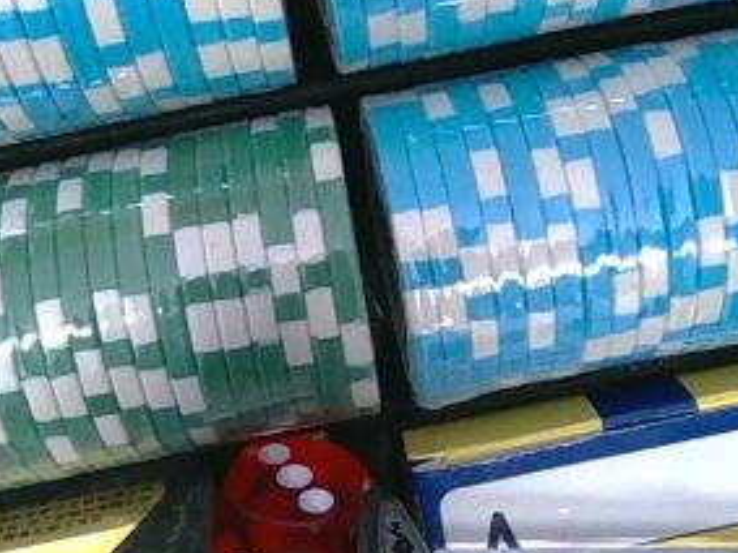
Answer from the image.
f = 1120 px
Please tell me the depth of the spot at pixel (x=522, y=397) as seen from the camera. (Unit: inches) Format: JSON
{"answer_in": 6.1}
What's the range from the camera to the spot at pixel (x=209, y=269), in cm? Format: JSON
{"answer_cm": 12.5}
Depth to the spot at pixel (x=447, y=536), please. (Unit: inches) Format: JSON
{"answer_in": 5.9}
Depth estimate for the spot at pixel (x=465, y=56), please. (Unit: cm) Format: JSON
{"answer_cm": 13.9}
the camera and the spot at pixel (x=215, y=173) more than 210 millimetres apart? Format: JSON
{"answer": false}
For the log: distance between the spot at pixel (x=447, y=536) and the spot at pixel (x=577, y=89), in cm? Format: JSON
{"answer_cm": 6.1}
